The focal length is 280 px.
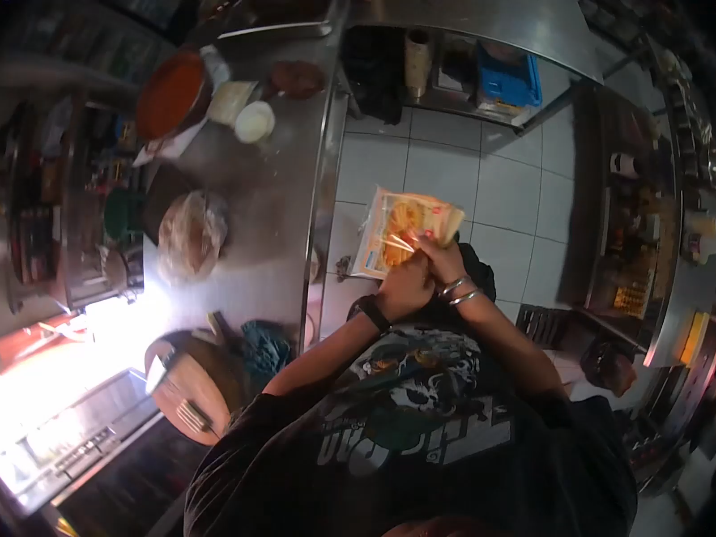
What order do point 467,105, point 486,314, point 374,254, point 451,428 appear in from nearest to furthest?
1. point 451,428
2. point 486,314
3. point 374,254
4. point 467,105

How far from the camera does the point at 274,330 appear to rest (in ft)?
2.118

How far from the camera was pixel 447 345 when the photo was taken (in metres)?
0.375

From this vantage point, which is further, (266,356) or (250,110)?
(266,356)

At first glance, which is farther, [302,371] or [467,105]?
[467,105]

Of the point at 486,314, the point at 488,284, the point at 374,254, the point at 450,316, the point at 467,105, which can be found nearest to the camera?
the point at 486,314

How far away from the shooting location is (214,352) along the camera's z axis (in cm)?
69.4

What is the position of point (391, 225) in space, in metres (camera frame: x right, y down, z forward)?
(0.072, -0.092, 0.578)

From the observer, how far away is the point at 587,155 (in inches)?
39.47

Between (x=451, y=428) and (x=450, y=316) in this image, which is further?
(x=450, y=316)

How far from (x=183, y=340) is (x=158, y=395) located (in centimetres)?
30.5

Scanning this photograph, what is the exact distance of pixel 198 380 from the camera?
25.03 inches

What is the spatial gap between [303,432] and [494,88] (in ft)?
4.572

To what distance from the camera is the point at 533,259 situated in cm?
127.5

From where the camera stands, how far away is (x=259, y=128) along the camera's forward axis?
52.6cm

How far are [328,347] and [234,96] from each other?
0.619 m

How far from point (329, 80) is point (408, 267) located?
1.549ft

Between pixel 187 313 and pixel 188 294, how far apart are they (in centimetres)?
6.1

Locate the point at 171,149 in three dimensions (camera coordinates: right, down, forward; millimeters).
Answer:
(-479, -309, 542)

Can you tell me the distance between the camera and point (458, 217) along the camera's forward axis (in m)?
0.452

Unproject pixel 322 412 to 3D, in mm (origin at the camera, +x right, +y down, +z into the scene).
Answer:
(-38, 156, 268)

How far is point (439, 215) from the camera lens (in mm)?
488

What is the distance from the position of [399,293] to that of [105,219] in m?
1.968
